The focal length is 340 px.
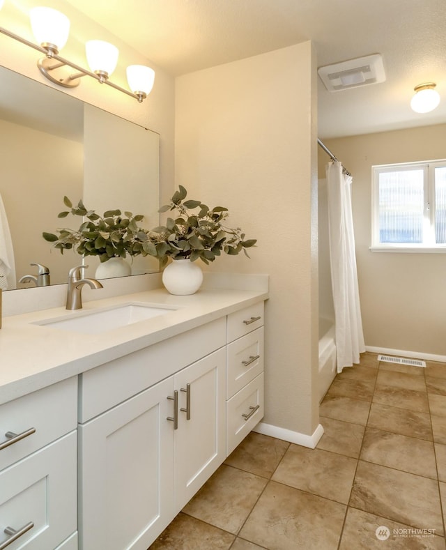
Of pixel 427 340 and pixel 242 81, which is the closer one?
pixel 242 81

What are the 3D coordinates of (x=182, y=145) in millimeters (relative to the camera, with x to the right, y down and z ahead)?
(-261, -829, 2205)

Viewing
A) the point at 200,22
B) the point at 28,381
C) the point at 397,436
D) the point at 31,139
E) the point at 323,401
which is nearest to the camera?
the point at 28,381

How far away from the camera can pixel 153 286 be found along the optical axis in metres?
2.05

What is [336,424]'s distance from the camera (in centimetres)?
212

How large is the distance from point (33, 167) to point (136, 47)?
978 mm

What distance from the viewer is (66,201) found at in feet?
4.90

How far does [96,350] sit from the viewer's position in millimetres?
870

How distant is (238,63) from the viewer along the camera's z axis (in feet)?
6.58

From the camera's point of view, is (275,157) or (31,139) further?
(275,157)

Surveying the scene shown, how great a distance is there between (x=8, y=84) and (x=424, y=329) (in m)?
3.59

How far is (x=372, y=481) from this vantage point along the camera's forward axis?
161cm

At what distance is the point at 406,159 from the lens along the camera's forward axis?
10.7 feet

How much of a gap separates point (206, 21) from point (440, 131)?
8.27ft

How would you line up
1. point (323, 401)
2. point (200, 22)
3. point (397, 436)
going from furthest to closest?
1. point (323, 401)
2. point (397, 436)
3. point (200, 22)

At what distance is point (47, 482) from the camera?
773 millimetres

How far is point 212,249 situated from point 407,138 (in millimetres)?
2594

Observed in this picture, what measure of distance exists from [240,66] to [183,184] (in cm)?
75

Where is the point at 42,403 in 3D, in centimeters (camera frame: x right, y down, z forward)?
(-40, 28, 76)

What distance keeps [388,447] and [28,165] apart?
2.21 metres

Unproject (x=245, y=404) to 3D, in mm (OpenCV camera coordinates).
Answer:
(114, 654, 1740)

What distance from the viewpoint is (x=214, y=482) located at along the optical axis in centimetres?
161
